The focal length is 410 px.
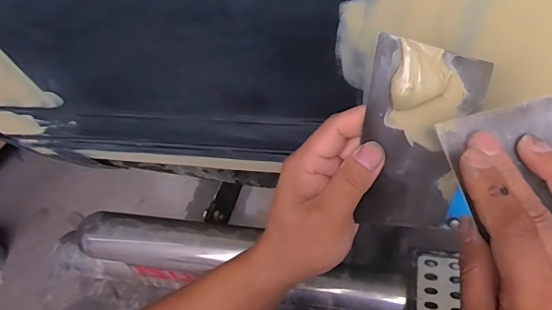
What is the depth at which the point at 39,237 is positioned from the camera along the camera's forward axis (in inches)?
49.43

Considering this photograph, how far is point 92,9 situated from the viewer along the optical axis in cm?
35.0

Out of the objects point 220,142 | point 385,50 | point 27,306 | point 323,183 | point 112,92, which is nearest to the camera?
point 385,50

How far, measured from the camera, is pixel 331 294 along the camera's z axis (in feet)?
1.94

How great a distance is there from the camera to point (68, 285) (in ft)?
3.72

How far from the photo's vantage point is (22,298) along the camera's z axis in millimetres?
1139

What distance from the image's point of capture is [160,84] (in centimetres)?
38.5

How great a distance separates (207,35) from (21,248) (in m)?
1.15

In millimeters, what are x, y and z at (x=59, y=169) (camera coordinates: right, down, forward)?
(-623, 43, 1264)

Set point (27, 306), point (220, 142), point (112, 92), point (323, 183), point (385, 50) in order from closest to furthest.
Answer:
point (385, 50) < point (323, 183) < point (112, 92) < point (220, 142) < point (27, 306)

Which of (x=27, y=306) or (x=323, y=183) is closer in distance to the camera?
(x=323, y=183)

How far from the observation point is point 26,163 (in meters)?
1.40

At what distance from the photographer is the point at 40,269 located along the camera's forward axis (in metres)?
1.18

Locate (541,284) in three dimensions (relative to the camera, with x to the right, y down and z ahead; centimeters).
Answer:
(12.0, 5.9, 17.4)

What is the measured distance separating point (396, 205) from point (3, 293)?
1.22 m

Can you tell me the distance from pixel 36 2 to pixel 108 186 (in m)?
1.01

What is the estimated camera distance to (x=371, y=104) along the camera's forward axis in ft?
0.82

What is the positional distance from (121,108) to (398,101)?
310 millimetres

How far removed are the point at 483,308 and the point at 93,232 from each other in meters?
0.57

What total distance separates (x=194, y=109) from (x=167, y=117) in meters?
0.04

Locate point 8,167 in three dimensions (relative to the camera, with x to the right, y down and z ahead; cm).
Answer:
(-81.5, 3.8, 135.3)

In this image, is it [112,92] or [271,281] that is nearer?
[271,281]

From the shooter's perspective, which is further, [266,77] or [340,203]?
[266,77]
